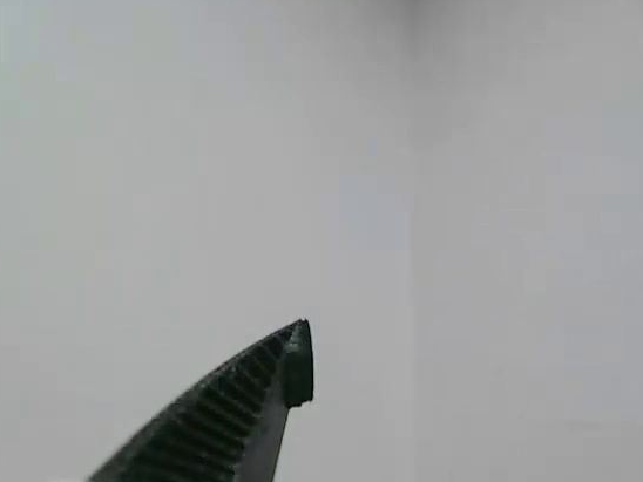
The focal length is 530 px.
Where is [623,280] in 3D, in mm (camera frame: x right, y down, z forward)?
(301, 40, 516)

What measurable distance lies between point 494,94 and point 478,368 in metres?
0.342

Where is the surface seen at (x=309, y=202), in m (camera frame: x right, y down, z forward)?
(-0.014, -0.044, 0.599)

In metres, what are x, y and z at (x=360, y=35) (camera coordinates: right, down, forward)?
(0.053, -0.277, 0.709)

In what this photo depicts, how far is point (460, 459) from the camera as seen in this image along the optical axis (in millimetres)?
595

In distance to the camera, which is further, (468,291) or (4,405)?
(468,291)

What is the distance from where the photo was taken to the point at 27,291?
41.3cm

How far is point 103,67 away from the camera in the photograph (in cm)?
48.3

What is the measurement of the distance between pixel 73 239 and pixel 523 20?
57.7cm

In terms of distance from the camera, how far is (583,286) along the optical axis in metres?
0.540

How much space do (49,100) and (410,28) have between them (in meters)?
0.531

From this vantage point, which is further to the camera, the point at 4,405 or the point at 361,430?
the point at 361,430

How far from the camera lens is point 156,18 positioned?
0.526 meters

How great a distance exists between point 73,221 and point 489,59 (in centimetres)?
53.2

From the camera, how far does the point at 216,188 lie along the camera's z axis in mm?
530

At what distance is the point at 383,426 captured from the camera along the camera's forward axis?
605 mm

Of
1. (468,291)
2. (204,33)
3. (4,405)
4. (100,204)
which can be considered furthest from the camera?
(468,291)

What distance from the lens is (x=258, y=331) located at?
52.8cm

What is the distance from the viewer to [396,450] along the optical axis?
611mm

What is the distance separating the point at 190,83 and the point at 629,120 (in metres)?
0.457

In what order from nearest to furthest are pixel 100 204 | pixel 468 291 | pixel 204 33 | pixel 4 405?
pixel 4 405
pixel 100 204
pixel 204 33
pixel 468 291

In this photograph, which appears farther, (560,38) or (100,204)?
(560,38)

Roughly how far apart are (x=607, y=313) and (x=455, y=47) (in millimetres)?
409
